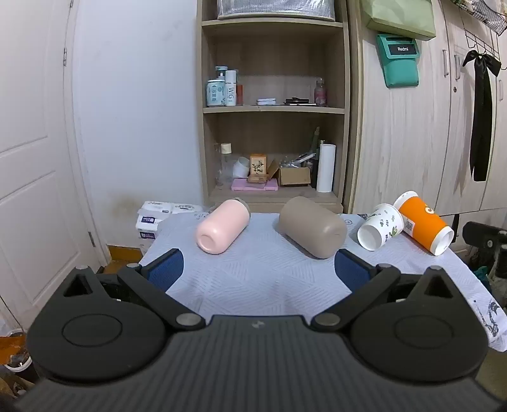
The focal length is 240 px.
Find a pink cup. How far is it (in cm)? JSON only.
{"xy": [222, 230], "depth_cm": 36.9}
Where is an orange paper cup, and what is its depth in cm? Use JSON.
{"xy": [425, 226], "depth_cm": 36.0}
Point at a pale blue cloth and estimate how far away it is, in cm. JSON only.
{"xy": [260, 276], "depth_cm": 33.3}
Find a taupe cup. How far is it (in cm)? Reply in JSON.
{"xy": [312, 230], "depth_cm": 35.4}
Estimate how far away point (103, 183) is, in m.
1.17
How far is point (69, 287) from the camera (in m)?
0.06
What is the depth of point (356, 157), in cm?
69.6
